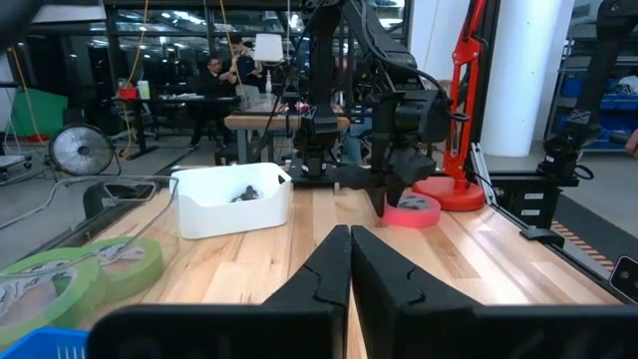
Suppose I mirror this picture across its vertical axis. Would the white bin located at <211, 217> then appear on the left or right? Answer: right
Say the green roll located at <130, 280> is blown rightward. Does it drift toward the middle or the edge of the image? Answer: the middle
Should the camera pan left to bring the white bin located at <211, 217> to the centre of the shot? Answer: yes
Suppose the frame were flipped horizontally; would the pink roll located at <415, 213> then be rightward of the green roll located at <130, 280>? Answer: no
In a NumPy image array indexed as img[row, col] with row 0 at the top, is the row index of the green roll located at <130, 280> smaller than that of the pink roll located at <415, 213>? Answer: no
